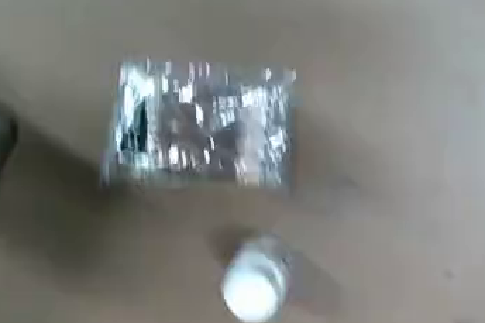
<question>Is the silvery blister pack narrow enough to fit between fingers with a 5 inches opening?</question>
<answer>Yep.</answer>
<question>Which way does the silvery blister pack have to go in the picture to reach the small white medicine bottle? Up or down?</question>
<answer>Down.</answer>
